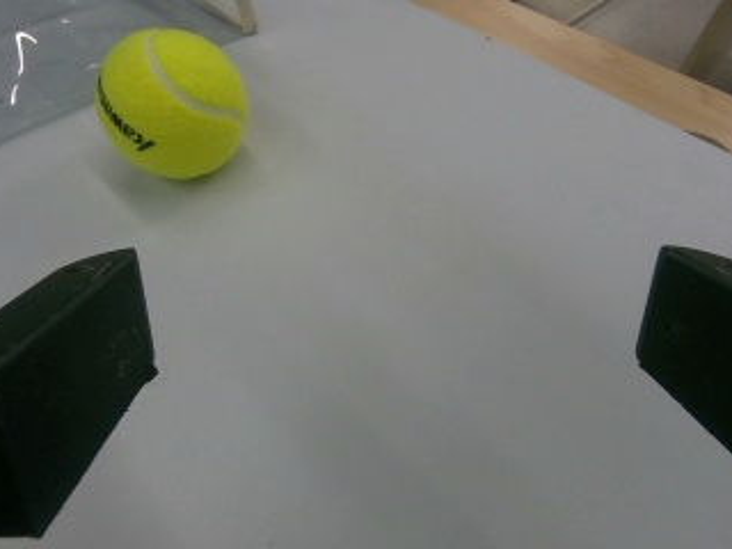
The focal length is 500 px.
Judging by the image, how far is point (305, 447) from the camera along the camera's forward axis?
0.573 feet

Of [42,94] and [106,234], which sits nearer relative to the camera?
[106,234]

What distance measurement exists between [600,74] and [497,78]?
0.098 meters

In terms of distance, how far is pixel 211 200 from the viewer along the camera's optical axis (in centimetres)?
24.3

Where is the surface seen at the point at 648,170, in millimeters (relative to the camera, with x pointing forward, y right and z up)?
(268, 152, 56)

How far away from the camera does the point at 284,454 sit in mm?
173

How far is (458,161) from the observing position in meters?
0.266

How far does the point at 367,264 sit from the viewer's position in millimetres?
223

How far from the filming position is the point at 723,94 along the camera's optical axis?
348mm

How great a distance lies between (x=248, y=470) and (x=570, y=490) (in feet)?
0.362

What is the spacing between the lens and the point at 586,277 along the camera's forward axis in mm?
224

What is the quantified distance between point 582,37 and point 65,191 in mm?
377

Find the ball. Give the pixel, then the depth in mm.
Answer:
(172,104), 203 mm

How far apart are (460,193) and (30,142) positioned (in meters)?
0.229

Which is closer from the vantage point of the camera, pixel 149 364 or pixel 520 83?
pixel 149 364

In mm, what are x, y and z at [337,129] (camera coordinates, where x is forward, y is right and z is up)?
(279, -16, 81)

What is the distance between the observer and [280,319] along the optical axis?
20.5 cm

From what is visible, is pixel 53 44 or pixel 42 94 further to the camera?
pixel 53 44
